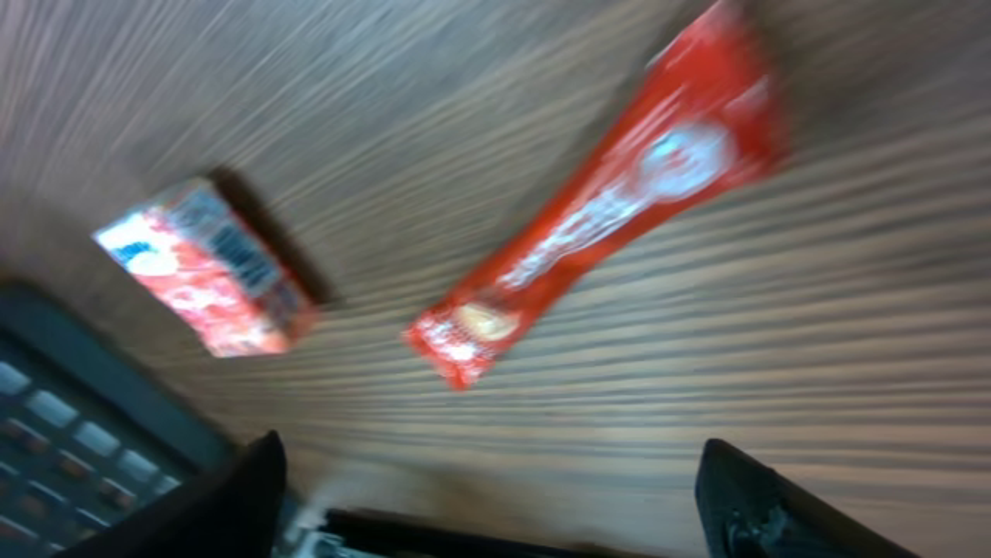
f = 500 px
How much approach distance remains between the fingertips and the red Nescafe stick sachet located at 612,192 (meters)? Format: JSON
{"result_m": 0.039}

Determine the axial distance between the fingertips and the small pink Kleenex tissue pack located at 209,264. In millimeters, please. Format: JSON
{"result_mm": 94}

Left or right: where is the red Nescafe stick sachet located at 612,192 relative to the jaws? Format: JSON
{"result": "right"}

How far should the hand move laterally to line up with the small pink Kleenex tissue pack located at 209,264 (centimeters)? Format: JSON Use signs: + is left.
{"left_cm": 10.2}

